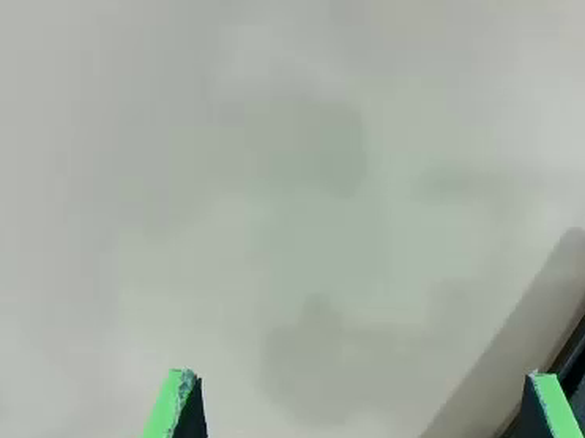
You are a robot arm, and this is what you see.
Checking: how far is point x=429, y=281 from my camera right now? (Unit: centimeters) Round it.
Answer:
26 cm
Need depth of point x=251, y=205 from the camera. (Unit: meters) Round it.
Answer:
0.26 m
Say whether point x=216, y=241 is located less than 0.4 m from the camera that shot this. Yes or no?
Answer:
Yes
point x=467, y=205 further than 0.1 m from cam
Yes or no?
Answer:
Yes
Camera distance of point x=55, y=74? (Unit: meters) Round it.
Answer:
0.26 m
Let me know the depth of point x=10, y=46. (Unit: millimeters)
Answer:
260 mm
